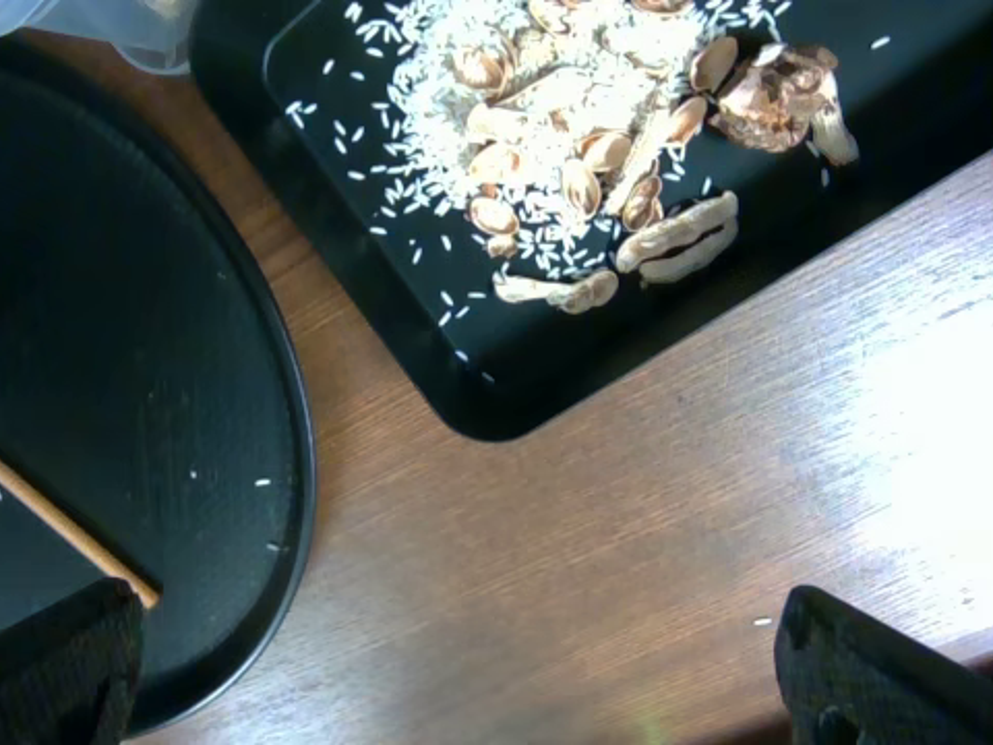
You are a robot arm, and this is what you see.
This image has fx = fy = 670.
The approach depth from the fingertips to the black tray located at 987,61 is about 18.4 cm.
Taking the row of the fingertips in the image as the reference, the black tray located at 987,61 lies above it.
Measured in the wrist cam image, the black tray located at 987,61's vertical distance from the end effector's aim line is 7.3 cm up.
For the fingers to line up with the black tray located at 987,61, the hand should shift 18.3 cm right.
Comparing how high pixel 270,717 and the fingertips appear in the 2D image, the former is lower.
